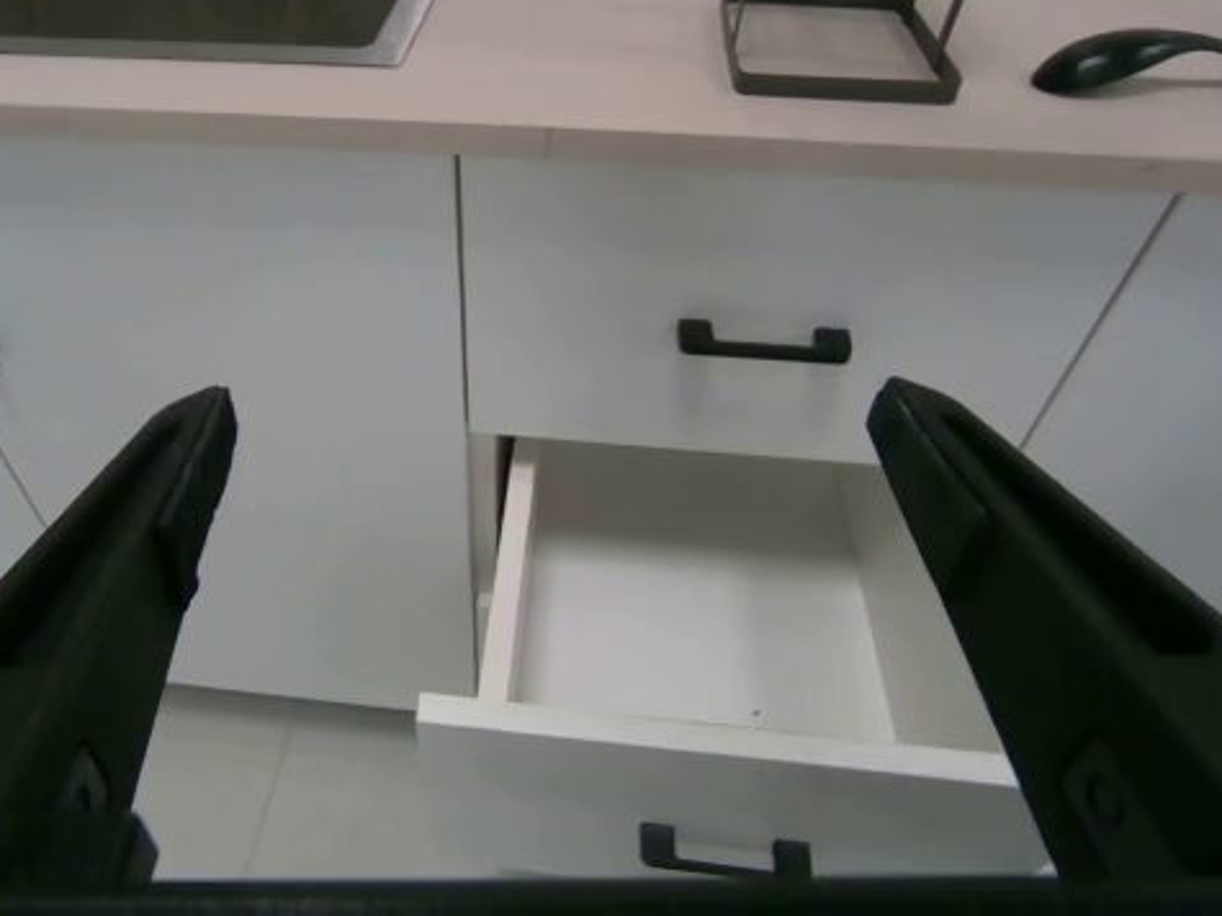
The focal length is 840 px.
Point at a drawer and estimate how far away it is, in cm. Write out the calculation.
Position in the image: (968, 274)
Opposite edges: (467, 298), (1086, 332)
Apparent size = sqrt((1086 - 467)^2 + (332 - 298)^2) = 620 px
True size: about 37.6 cm
Distance from the camera = focal length * true size / apparent size = 840 * 37.6 / 620 = 50.9 cm
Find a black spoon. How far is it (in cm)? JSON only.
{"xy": [1104, 57], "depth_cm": 45.2}
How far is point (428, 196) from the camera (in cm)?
48.2
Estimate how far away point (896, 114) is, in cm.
44.4
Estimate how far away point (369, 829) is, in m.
0.93
